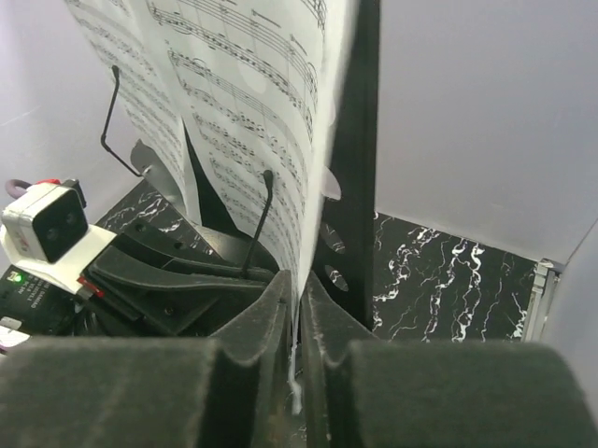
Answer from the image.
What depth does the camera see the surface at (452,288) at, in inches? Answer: Its depth is about 30.5 in.
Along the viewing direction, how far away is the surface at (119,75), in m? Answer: Roughly 0.367 m.
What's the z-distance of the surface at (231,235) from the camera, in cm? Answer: About 35.8 cm from the camera.
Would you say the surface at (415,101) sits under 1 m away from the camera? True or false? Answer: True
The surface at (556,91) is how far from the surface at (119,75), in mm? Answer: About 601 mm apart.
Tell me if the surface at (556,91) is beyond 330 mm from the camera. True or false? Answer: True
